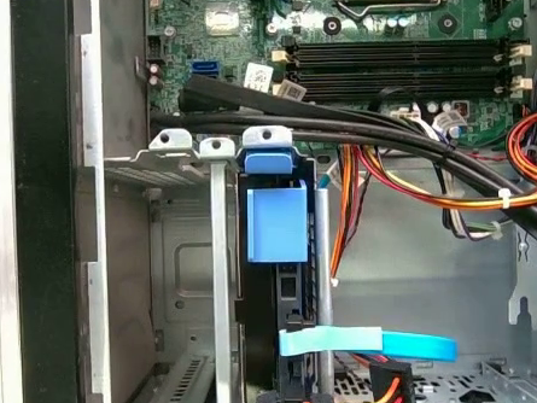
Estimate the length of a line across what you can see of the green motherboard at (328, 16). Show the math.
Actual span ≈ 24.4 cm
Opposite edges: (148, 20), (524, 13)
Span in the image = √((524 - 148)² + (20 - 13)²) = 376 px
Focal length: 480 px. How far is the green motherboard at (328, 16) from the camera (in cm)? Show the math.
Distance from the camera = focal length · actual span / span in the image = 480 · 24.4 / 376 = 31.1 cm
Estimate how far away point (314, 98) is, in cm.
30.2
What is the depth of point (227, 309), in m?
0.173
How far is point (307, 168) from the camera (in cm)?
18.1
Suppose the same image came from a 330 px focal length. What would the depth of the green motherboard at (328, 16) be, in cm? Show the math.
Distance from the camera = focal length · actual span / span in the image = 330 · 24.4 / 376 = 21.4 cm
